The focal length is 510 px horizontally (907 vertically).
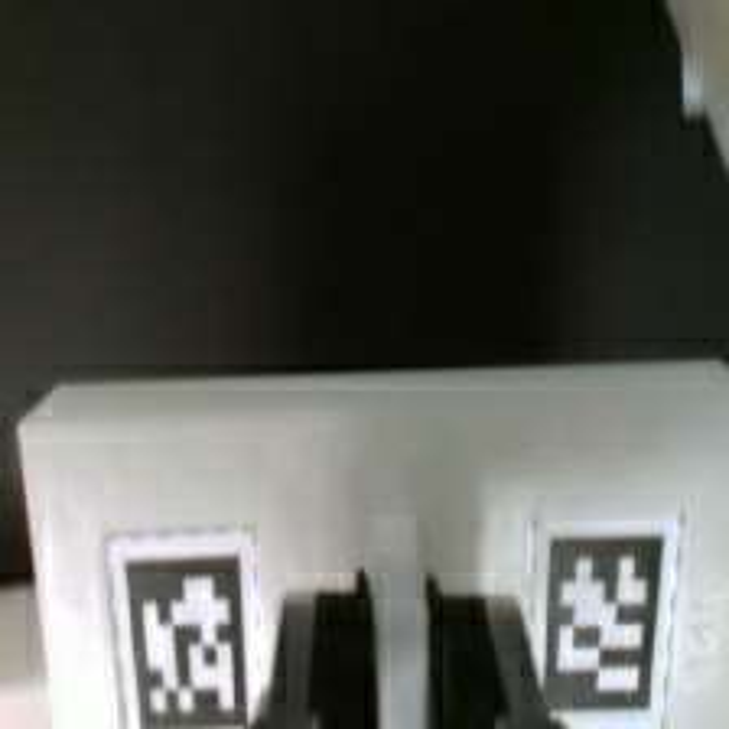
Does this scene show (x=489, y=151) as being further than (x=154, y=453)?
Yes

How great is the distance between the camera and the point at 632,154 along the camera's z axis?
0.137 meters

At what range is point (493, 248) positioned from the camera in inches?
5.52

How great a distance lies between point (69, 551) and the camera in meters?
0.081

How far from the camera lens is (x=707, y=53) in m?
0.126

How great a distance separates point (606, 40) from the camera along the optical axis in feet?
0.435

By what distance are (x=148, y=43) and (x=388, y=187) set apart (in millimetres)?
65

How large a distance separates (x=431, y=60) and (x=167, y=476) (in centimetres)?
8.9

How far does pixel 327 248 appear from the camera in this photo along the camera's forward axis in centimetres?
13.9

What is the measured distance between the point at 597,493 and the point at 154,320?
0.114 metres

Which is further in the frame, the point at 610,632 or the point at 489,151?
the point at 489,151

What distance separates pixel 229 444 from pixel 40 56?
0.096 metres

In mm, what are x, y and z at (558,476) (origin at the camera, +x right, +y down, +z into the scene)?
(30, 10, 81)

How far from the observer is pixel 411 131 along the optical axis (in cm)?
13.5

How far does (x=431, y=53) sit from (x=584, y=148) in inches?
1.69

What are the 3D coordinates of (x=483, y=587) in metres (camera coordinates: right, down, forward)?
(0.018, 0.021, 0.083)

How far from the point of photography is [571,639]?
0.085m

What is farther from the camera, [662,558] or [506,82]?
[506,82]

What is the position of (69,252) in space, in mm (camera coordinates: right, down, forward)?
(-80, -16, 139)

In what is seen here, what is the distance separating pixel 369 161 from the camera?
0.447 feet

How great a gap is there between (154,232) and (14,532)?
0.222 feet
